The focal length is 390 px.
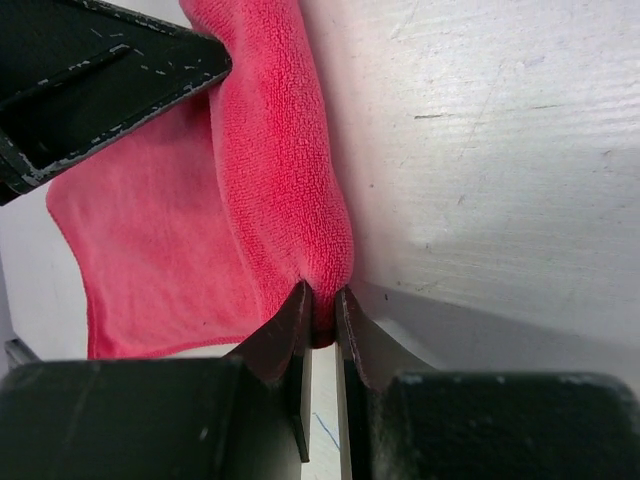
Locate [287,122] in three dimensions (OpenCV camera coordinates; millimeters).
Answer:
(-14, -43, 137)

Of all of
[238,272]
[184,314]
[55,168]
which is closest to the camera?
[55,168]

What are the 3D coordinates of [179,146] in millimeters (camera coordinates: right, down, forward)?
(-74, -49, 194)

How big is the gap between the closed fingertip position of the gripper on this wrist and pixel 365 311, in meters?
0.020

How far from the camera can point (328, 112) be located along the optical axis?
0.155 meters

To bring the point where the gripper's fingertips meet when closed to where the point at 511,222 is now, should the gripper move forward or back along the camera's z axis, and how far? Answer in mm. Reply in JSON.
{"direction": "back", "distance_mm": 32}

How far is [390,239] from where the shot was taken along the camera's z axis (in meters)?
0.145

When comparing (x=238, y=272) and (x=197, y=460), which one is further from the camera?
(x=238, y=272)

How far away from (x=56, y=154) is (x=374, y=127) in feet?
0.354

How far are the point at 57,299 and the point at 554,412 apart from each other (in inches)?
20.69

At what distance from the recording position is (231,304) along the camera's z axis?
186 millimetres

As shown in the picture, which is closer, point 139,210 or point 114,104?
point 114,104

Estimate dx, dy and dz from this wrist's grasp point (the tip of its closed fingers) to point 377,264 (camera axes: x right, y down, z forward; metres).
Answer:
(0.020, -0.011, 0.001)

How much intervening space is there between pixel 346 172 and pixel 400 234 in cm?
3.3

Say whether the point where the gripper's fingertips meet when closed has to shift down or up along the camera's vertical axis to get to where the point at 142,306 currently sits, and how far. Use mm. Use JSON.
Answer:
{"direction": "down", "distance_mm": 21}

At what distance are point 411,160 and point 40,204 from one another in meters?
0.451

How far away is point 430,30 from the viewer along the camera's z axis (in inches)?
4.89

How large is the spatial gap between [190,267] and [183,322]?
0.121 ft

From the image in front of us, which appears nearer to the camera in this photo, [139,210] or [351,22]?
[351,22]

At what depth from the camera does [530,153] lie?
0.111 m

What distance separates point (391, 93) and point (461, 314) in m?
0.079

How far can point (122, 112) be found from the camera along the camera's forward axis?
0.445ft

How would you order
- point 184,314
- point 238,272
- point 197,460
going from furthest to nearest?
point 184,314, point 238,272, point 197,460

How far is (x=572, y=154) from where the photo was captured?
0.105 meters

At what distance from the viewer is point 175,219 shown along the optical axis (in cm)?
21.0

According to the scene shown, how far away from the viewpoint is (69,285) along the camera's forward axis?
40.2 centimetres

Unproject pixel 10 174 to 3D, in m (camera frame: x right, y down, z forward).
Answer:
(-0.098, -0.022, 0.120)
